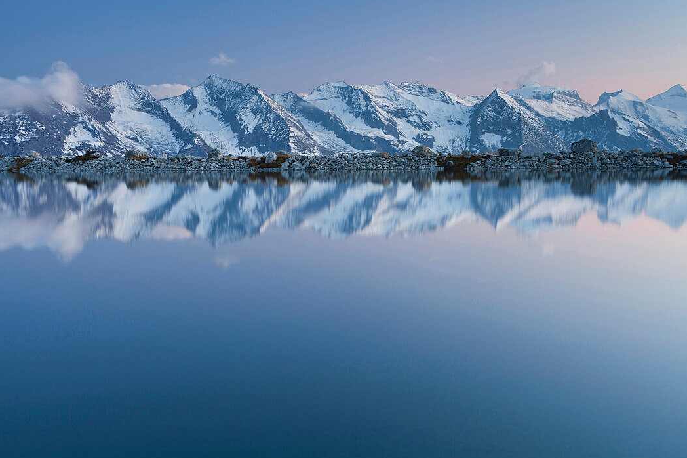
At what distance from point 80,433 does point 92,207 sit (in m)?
23.4

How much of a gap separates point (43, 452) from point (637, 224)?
18.9m

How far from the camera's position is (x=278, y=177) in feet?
182

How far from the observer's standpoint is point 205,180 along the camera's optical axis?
52.5 metres

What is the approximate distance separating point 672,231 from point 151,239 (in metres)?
16.9

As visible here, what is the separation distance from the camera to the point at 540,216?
1946 centimetres

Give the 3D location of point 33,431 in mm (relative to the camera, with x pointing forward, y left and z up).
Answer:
(4584, 2884, -1878)

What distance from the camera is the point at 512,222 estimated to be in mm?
17886

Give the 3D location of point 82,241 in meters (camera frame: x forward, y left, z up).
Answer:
(15.19, 8.08, -0.37)

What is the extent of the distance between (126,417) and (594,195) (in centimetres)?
2902

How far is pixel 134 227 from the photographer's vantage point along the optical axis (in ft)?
59.2

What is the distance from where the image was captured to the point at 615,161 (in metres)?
72.1

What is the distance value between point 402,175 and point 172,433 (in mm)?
55734

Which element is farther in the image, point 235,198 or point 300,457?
point 235,198

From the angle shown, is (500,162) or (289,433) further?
(500,162)

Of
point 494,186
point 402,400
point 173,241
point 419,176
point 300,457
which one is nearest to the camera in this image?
point 300,457

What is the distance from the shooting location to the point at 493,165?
7231 cm

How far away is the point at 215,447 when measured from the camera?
424 centimetres

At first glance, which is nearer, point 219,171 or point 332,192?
point 332,192

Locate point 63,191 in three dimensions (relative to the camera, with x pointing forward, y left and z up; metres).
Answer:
(36.95, 21.10, 2.85)

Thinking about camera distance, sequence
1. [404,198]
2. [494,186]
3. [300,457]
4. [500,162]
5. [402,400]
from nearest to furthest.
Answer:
1. [300,457]
2. [402,400]
3. [404,198]
4. [494,186]
5. [500,162]

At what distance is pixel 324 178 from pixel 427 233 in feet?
121

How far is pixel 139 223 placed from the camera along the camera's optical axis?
18944mm
